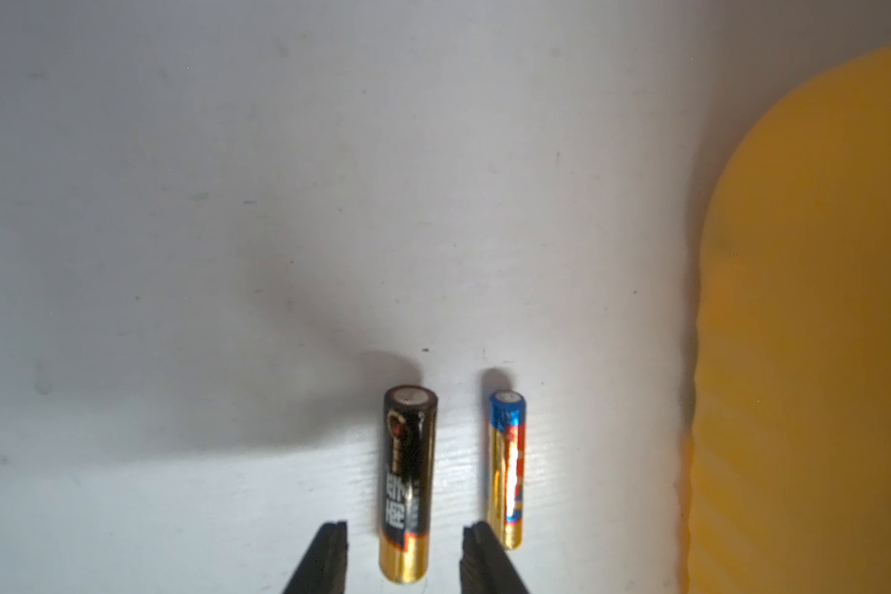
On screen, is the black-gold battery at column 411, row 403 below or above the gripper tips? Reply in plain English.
In the photo, the black-gold battery at column 411, row 403 is above the gripper tips.

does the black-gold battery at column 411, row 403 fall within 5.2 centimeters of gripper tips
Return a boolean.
True

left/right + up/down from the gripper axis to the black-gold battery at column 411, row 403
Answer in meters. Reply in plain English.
The in-plane displacement from the gripper axis to the black-gold battery at column 411, row 403 amounts to 0.001 meters right and 0.022 meters up.

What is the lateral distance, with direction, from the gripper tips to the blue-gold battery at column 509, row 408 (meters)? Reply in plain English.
The arm's lateral step to align the jaws with the blue-gold battery at column 509, row 408 is 0.027 meters right.

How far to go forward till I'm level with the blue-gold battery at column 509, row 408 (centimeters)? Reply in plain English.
Measured along the approach axis, the fingertips are short of the blue-gold battery at column 509, row 408 by 2.3 centimeters.

